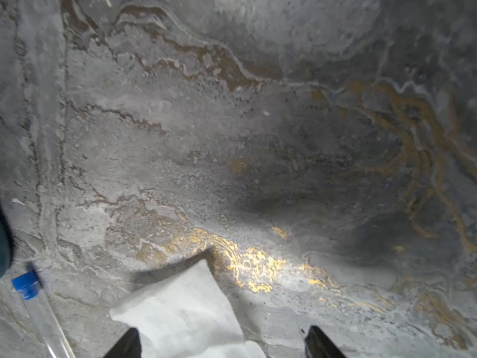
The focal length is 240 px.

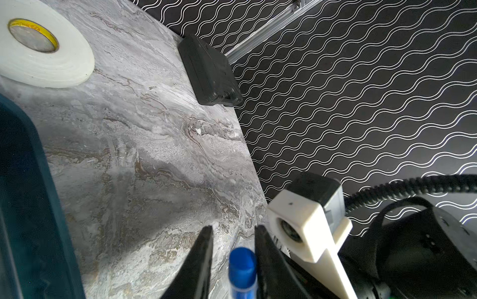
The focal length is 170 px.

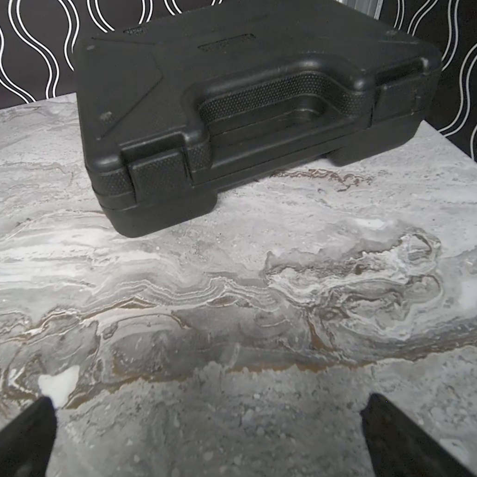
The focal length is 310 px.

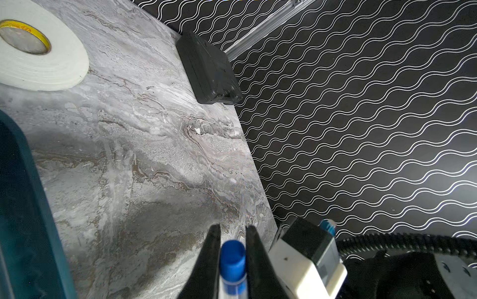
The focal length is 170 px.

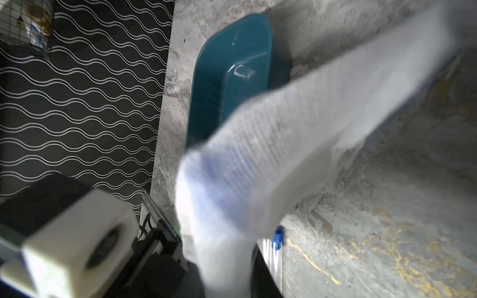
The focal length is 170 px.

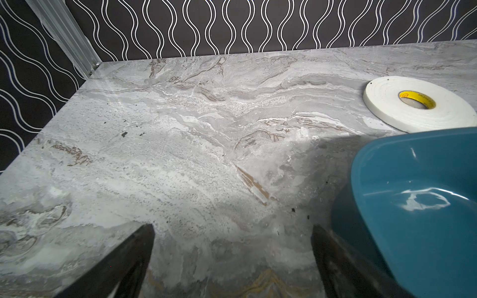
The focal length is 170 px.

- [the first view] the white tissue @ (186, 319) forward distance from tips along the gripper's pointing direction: 0.04 meters
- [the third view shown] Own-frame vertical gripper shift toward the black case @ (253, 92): up
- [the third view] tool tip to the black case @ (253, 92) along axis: 0.17 meters
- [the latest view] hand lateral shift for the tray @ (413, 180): right 0.16 meters
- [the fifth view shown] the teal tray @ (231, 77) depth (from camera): 0.31 meters
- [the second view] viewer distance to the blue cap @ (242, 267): 0.08 meters
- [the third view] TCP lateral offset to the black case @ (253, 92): right 0.03 meters
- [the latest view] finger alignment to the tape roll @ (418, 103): right 0.27 meters, then up 0.02 meters
